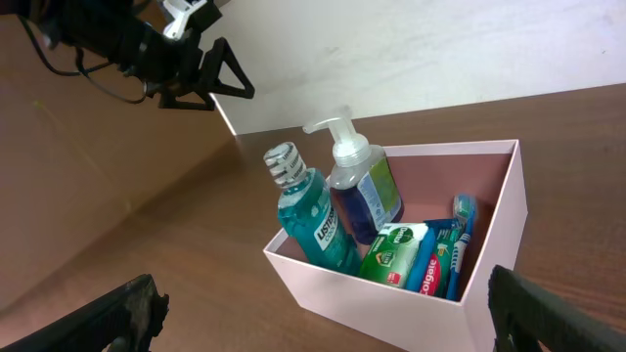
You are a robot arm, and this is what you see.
The distance between the camera and pixel (15, 141) comes out to 0.711 m.
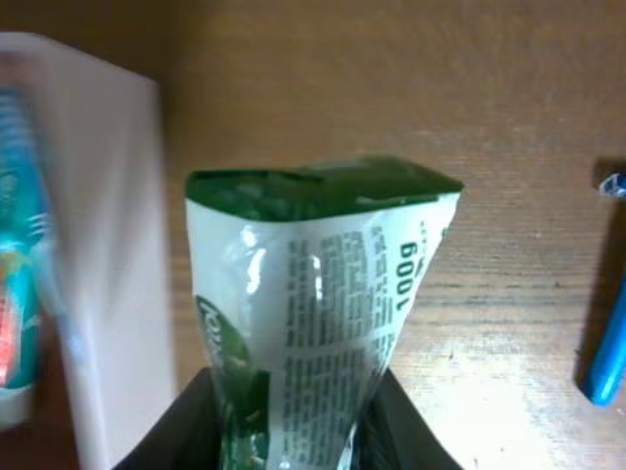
The distance between the camera and pixel (440, 95) comes out to 0.198 m.
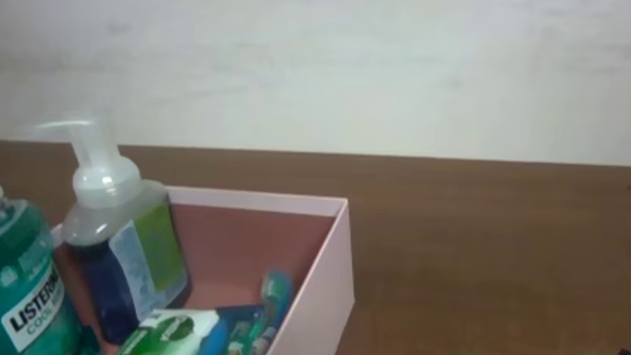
The distance between the camera and pixel (364, 272) comes out to 0.416 m.
